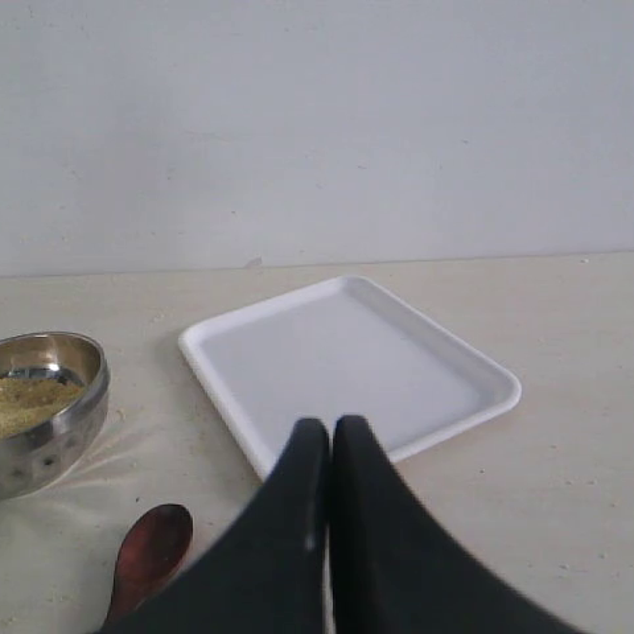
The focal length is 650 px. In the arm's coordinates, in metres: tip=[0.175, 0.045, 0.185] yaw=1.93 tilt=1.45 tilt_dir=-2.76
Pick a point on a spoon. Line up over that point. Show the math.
Spoon: pixel (156, 544)
Going straight down, the gripper lands: below the picture
Error right in the picture: about -0.127 m
Error up in the picture: about 0.176 m
Picture right, in the arm's axes = (cos(yaw), sin(yaw)) = (cos(1.93), sin(1.93)) = (-0.352, 0.936)
Picture up, in the arm's axes = (-sin(yaw), cos(yaw)) = (-0.936, -0.352)
Move = error right * picture right + error up * picture up = -0.127 * (-0.352, 0.936) + 0.176 * (-0.936, -0.352) = (-0.120, -0.181) m
Goal = tip + move = (0.175, 0.045) + (-0.120, -0.181) = (0.055, -0.136) m
Distance to move = sqrt((-0.120)^2 + (-0.181)^2) = 0.217 m
Already lined up (within 0.02 m)? 0.217 >= 0.02, so no
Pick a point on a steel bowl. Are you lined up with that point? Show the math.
Steel bowl: pixel (21, 462)
Going straight down, the gripper lands: below the picture
Error right in the picture: about -0.212 m
Error up in the picture: about 0.216 m
Picture right, in the arm's axes = (cos(yaw), sin(yaw)) = (cos(1.93), sin(1.93)) = (-0.352, 0.936)
Picture up, in the arm's axes = (-sin(yaw), cos(yaw)) = (-0.936, -0.352)
Move = error right * picture right + error up * picture up = -0.212 * (-0.352, 0.936) + 0.216 * (-0.936, -0.352) = (-0.128, -0.274) m
Goal = tip + move = (0.175, 0.045) + (-0.128, -0.274) = (0.047, -0.229) m
Distance to move = sqrt((-0.128)^2 + (-0.274)^2) = 0.302 m
Lined up (within 0.02 m)? 0.302 >= 0.02, so no
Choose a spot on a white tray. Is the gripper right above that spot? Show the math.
White tray: pixel (332, 349)
Going straight down, the gripper lands: below the picture
Error right in the picture: about -0.026 m
Error up in the picture: about 0.374 m
Picture right, in the arm's axes = (cos(yaw), sin(yaw)) = (cos(1.93), sin(1.93)) = (-0.352, 0.936)
Picture up, in the arm's axes = (-sin(yaw), cos(yaw)) = (-0.936, -0.352)
Move = error right * picture right + error up * picture up = -0.026 * (-0.352, 0.936) + 0.374 * (-0.936, -0.352) = (-0.341, -0.156) m
Goal = tip + move = (0.175, 0.045) + (-0.341, -0.156) = (-0.166, -0.111) m
Distance to move = sqrt((-0.341)^2 + (-0.156)^2) = 0.375 m
Lined up (within 0.02 m)? 0.375 >= 0.02, so no
